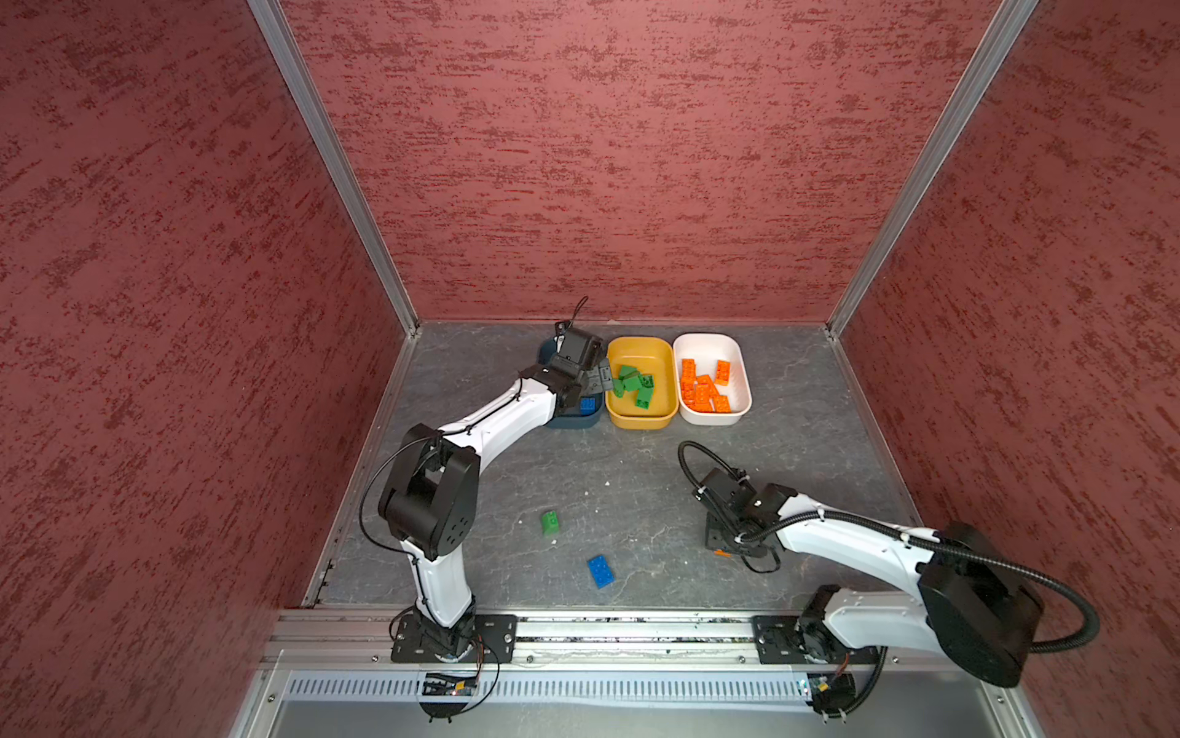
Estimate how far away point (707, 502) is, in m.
0.708
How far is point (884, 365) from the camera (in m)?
1.069
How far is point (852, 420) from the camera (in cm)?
105.3
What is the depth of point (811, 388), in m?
1.099
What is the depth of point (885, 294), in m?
1.068
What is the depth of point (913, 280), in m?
0.972
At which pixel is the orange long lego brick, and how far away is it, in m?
(720, 404), 1.046 m
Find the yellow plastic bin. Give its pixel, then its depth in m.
(653, 357), 1.139 m
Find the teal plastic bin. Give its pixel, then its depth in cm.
(574, 411), 102.0 cm
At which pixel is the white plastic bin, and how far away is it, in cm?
(707, 350), 112.5 cm
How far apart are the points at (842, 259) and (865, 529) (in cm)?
80.2
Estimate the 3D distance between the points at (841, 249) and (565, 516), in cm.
89.8
